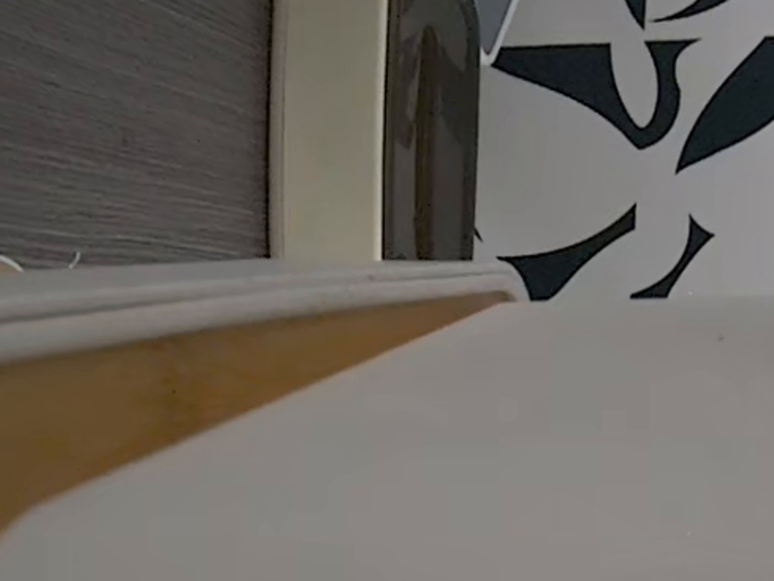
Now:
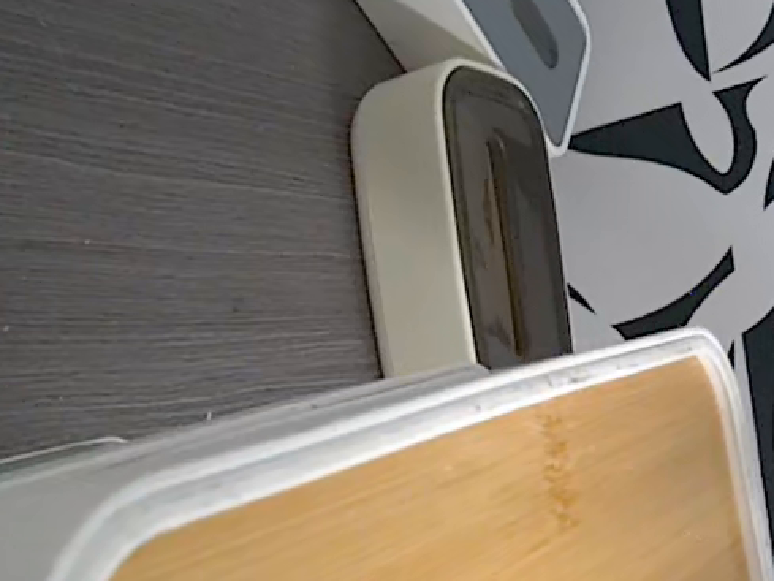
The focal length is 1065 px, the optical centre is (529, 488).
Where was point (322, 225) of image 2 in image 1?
[230, 73]
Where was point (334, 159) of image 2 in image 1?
[254, 1]
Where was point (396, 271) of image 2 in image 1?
[304, 145]
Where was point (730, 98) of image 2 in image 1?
[661, 52]
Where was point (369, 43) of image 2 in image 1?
out of view
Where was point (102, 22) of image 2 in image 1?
out of view
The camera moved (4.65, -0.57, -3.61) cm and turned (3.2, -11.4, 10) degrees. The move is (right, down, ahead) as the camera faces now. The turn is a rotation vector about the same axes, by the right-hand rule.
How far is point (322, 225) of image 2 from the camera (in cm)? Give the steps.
Match in image 1: (230, 73)
Lens distortion: small, but non-square pixels can throw off triangulation
Depth by eye ≈ 59.2 cm
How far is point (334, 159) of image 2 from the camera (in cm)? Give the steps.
Match in image 1: (254, 1)
Lens distortion: small, but non-square pixels can throw off triangulation
Depth by eye ≈ 60.4 cm
